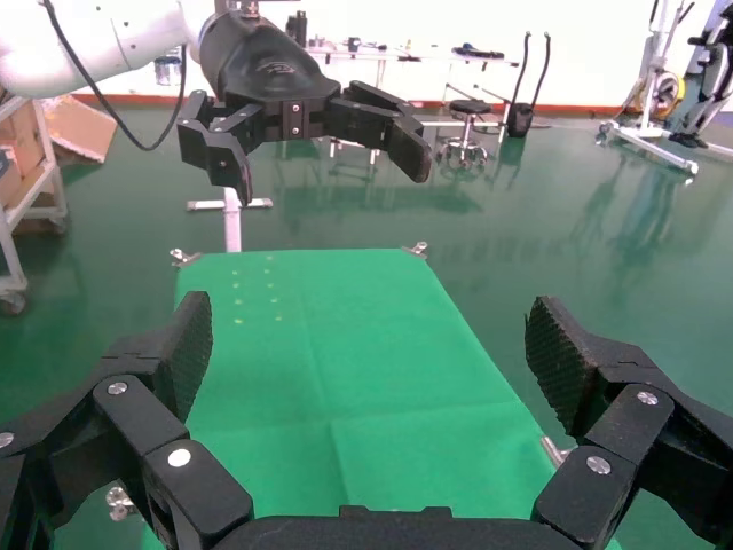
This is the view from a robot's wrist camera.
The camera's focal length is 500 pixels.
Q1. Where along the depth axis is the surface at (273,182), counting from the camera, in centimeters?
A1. About 379.3cm

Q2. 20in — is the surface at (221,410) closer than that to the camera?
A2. No

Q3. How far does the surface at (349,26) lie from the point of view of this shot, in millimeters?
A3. About 4368mm

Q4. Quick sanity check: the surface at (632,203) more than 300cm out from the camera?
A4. Yes

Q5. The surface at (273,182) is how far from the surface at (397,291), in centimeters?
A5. About 284.3cm

